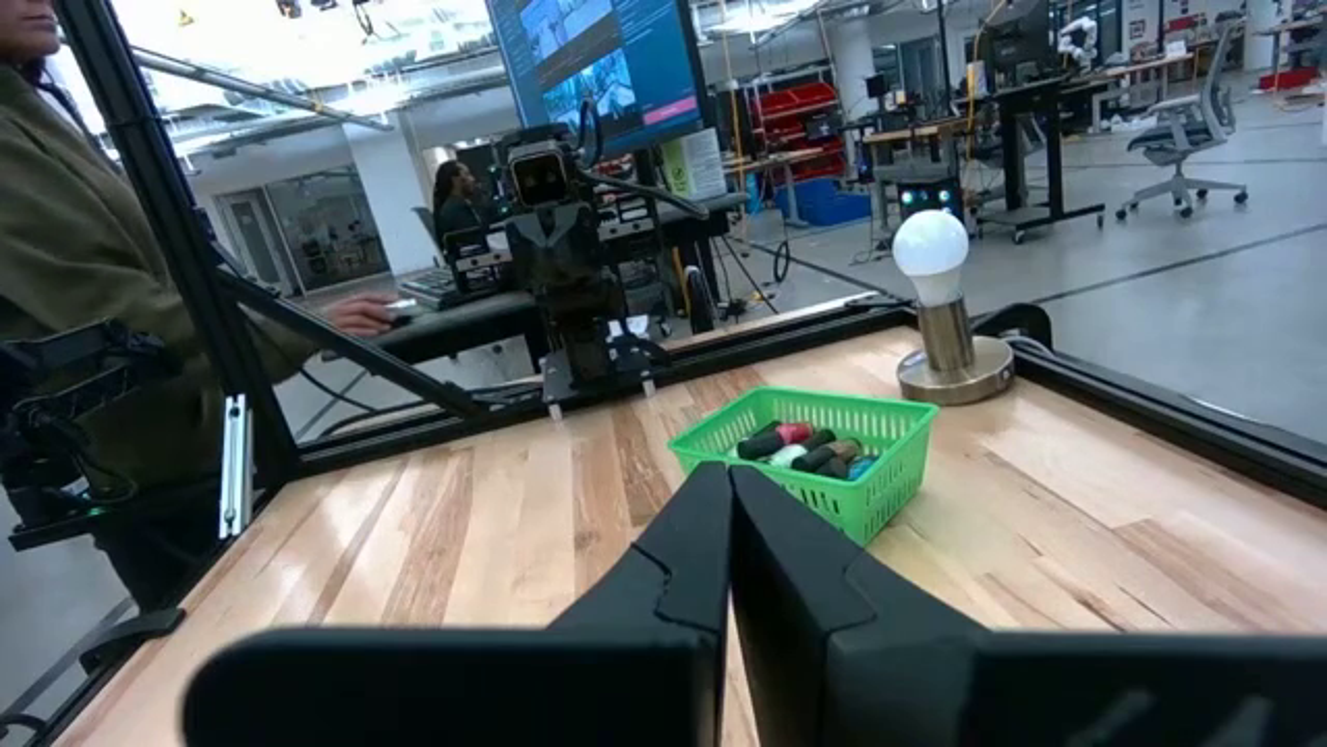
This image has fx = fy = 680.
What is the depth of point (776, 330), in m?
0.829
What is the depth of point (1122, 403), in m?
0.480
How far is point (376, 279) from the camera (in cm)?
443.1
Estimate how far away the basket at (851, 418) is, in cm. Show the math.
Physical span ≈ 16.2 cm
Edge pixels: (691, 427), (921, 481)
Span in pixels = sqrt((921 - 691)^2 + (481 - 427)^2) = 236 px
Distance from the camera = focal length * physical span / span in pixels = 680 * 16.2 / 236 = 46.7 cm
